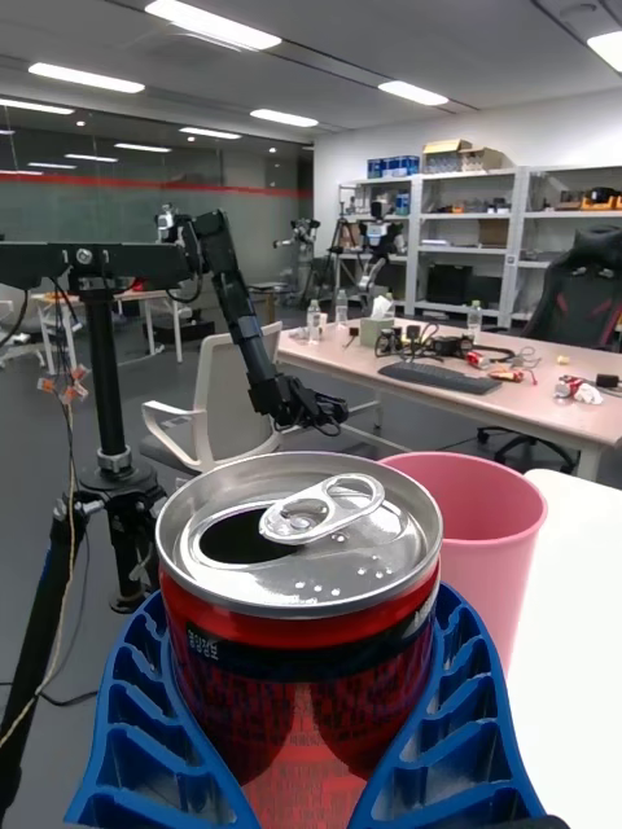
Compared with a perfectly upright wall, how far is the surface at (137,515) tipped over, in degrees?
12
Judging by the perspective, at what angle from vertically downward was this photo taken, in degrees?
73
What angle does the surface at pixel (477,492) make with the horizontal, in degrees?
78
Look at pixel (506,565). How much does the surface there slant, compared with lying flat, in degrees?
81
